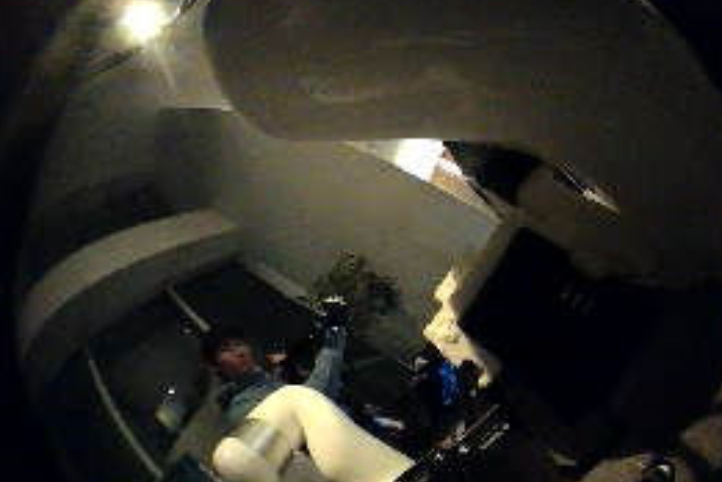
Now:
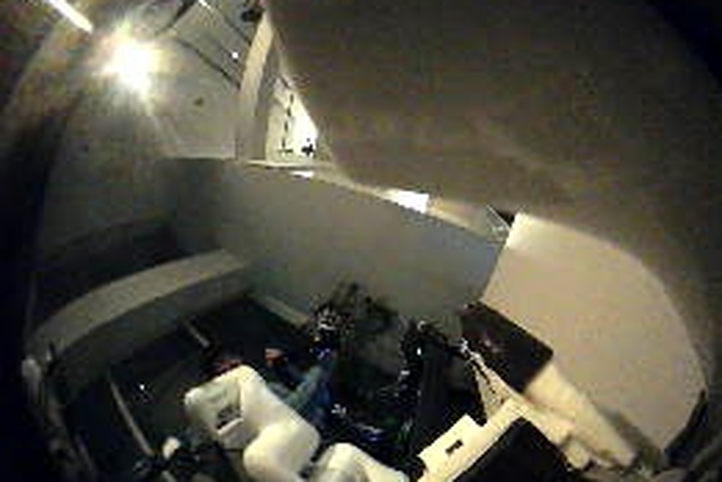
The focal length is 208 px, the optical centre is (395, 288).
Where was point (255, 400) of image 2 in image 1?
[347, 447]
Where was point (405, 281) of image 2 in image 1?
[414, 259]
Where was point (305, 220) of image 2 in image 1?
[310, 181]
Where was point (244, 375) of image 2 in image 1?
[309, 403]
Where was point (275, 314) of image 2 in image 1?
[266, 282]
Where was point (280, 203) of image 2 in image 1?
[283, 161]
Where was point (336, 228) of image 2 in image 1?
[345, 194]
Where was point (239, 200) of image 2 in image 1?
[235, 155]
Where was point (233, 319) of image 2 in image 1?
[220, 286]
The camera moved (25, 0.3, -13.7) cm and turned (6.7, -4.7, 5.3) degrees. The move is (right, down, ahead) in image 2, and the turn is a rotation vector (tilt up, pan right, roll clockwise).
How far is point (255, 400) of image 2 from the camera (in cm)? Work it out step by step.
In image 1: (347, 447)
Lens distortion: too large to triangulate
Depth ≈ 32.8 cm
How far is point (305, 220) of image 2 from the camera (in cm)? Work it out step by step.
In image 1: (310, 181)
Lens distortion: too large to triangulate
Depth ≈ 227.9 cm
